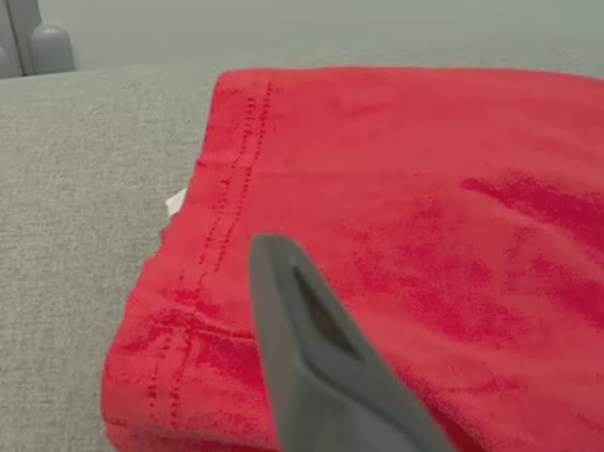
camera to the spot at (358, 267) distance pls

Roughly 194 mm

Estimate the distance that separates the spot at (488, 209) and the red garment @ (546, 264).

Roughly 17 mm

Quick one: depth of the spot at (386, 422)?

Roughly 81 mm

